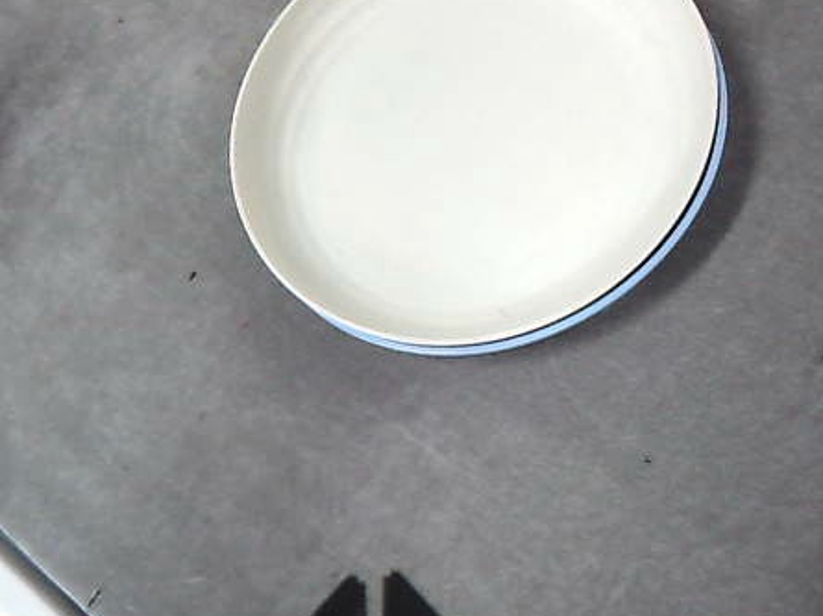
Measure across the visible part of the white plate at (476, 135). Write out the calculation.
True size: about 21.2 cm
Opposite edges: (230, 159), (720, 159)
Size in the image = 720 - 230 = 490 px
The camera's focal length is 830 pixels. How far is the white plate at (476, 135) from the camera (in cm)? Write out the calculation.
Depth = focal length * true size / size in the image = 830 * 21.2 / 490 = 35.9 cm
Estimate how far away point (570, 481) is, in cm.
31.7
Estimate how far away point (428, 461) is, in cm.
33.8
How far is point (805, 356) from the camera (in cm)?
30.4
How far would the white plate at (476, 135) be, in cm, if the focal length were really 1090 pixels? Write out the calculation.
Depth = focal length * true size / size in the image = 1090 * 21.2 / 490 = 47.2 cm
